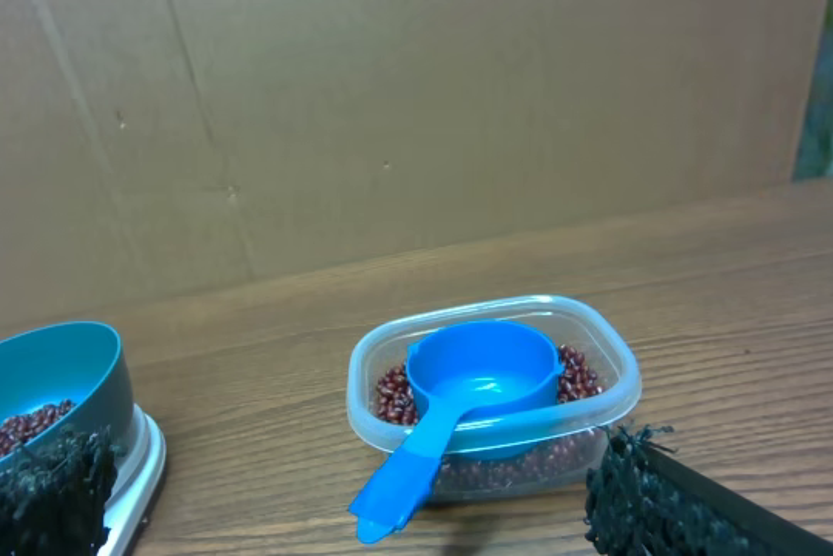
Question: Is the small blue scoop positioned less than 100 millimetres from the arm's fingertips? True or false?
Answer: false

